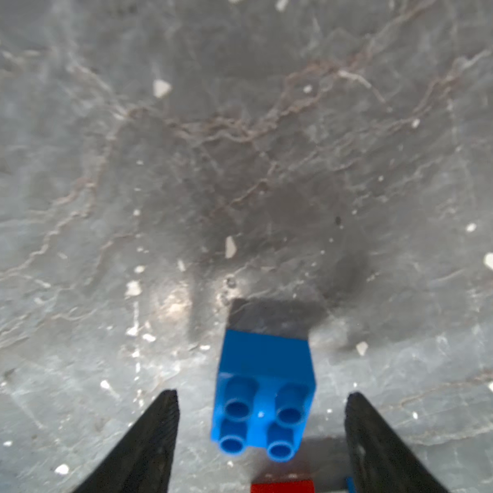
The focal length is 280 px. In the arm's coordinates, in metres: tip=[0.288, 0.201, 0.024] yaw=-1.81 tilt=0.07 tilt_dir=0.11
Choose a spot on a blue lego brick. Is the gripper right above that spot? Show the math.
Blue lego brick: pixel (265, 387)
Where the gripper would land: (267, 404)
Offset right in the picture ≈ -0.001 m
Offset up in the picture ≈ 0.013 m
Picture right, in the arm's axes = (cos(yaw), sin(yaw)) = (cos(-1.81), sin(-1.81)) = (-0.237, -0.972)
Picture up, in the arm's axes = (-sin(yaw), cos(yaw)) = (0.972, -0.237)
Move = offset right * picture right + offset up * picture up = -0.001 * (-0.237, -0.972) + 0.013 * (0.972, -0.237) = (0.013, -0.002) m
Goal = tip + move = (0.288, 0.201) + (0.013, -0.002) = (0.301, 0.199) m
Length of the move = sqrt(0.013^2 + (-0.002)^2) = 0.013 m
Lined up (within 0.02 m)? 0.013 < 0.02, so yes
